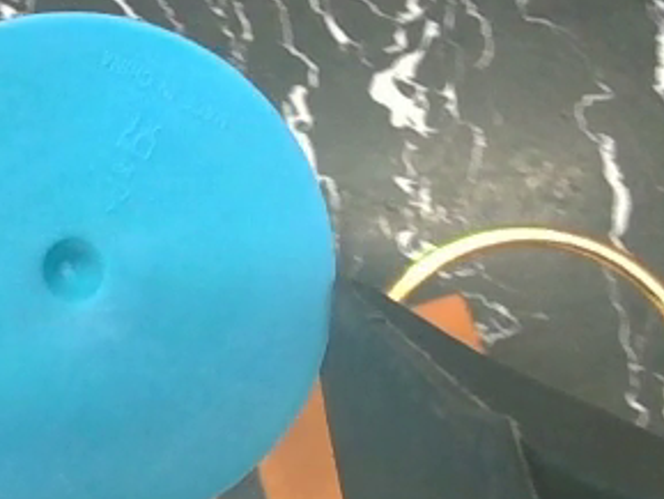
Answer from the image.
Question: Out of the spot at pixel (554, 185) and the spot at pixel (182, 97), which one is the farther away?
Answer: Farther: the spot at pixel (554, 185)

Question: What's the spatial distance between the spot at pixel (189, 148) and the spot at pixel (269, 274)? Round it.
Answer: My estimate is 0.02 meters.

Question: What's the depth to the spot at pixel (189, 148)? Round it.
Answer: About 0.13 meters.

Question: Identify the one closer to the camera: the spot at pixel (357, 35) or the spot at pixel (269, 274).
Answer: The closer one is the spot at pixel (269, 274).

